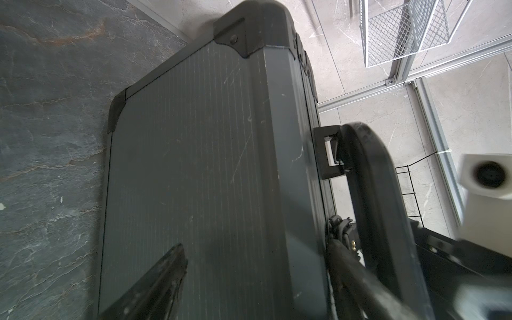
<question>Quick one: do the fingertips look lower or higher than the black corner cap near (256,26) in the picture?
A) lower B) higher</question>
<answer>A)</answer>
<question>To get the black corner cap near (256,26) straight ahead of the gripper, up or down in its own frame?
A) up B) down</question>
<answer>A)</answer>
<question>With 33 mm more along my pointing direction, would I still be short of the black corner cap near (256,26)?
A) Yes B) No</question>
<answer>A)</answer>
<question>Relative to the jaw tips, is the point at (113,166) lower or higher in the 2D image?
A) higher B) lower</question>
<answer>A)</answer>
